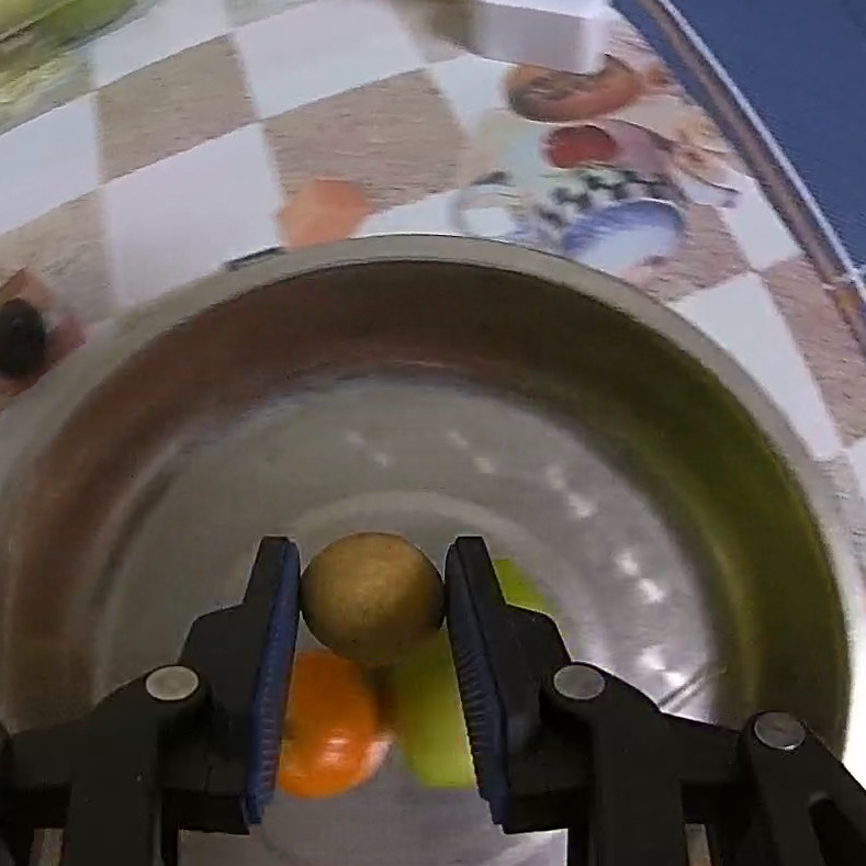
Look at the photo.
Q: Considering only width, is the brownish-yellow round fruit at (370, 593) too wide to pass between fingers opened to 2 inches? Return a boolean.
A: False
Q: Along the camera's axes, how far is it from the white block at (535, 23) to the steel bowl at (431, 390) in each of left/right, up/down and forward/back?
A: Left: 1.6 inches / down: 5.0 inches / back: 0.8 inches
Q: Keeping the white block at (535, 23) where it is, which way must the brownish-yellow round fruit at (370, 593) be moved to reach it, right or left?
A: Right
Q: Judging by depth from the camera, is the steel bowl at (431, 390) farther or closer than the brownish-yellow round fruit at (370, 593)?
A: Farther
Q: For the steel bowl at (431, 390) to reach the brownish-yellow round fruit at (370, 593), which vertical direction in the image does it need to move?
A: Down
